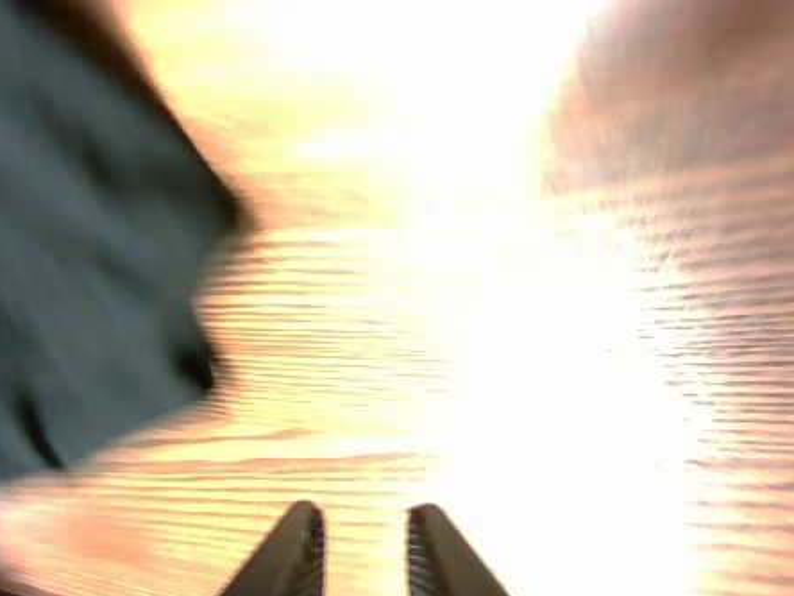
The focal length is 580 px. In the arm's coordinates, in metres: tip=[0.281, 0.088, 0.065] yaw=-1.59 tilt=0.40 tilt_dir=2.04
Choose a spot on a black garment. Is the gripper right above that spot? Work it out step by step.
Black garment: pixel (16, 208)
Spot straight below the gripper: (464, 301)
Gap right in the image ≈ -0.138 m
Gap up in the image ≈ 0.008 m
Image right, in the arm's axes = (cos(yaw), sin(yaw)) = (cos(-1.59), sin(-1.59)) = (-0.019, -1.000)
Image up, in the arm's axes = (-sin(yaw), cos(yaw)) = (1.000, -0.019)
Move = gap right · image right + gap up · image up = -0.138 · (-0.019, -1.000) + 0.008 · (1.000, -0.019) = (0.011, 0.138) m
Target = tip + move = (0.281, 0.088) + (0.011, 0.138) = (0.292, 0.226) m
Distance to move = √(0.011² + 0.138²) = 0.138 m
Lined up (within 0.02 m)? 0.138 ≥ 0.02, so no
